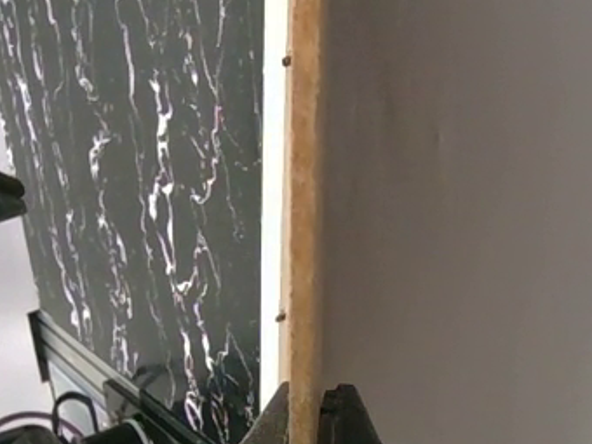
The distance from the camera to point (152, 129) is 21.9 in.
Measured point to point, point (349, 39) and point (152, 129) are 9.7 in apart.
When point (443, 284) and point (258, 234) are compared by distance to the camera, the closer is point (443, 284).
Of point (509, 183) and point (211, 199), the one with the larger depth is point (211, 199).
Point (443, 284) lies at a distance from point (258, 234) of about 6.6 in.
Between point (32, 168) and point (349, 39), the one more in the foreground is point (349, 39).
